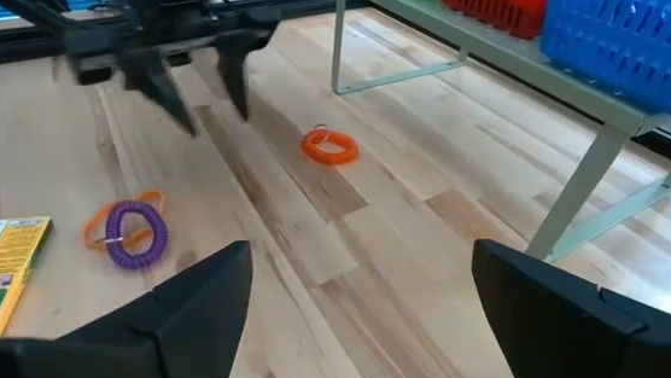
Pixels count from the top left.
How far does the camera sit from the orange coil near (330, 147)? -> Approximately 39.4 centimeters.
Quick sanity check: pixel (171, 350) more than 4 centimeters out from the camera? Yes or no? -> Yes.
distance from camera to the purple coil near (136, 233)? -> Approximately 29.7 centimeters.
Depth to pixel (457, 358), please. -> Approximately 24.1 centimeters.
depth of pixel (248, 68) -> Approximately 52.3 centimeters.
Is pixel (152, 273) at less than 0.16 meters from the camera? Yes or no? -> No.
